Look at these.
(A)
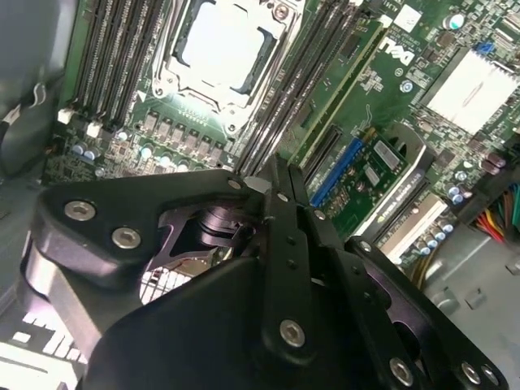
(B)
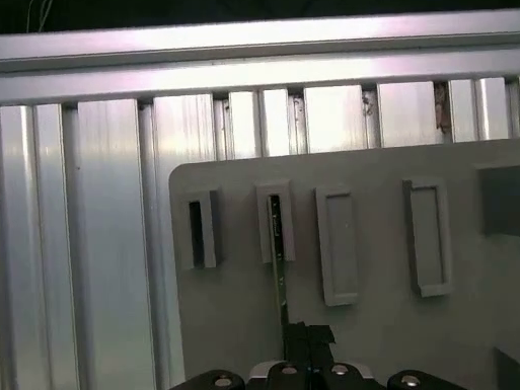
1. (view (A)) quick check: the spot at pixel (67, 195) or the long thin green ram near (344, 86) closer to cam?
The spot at pixel (67, 195).
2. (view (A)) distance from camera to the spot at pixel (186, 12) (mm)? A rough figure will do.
195 mm.
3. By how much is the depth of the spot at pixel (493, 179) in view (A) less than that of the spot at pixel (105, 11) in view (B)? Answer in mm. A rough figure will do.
802 mm.
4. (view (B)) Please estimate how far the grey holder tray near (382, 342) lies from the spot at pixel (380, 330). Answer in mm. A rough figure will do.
6 mm.
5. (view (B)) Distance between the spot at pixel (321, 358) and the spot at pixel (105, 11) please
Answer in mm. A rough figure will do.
1136 mm.
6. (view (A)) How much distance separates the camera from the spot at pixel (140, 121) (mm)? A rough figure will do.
234 mm.
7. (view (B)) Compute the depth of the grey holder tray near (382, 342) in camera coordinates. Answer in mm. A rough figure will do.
205 mm.
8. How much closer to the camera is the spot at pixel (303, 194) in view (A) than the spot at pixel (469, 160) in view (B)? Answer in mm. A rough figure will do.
55 mm.
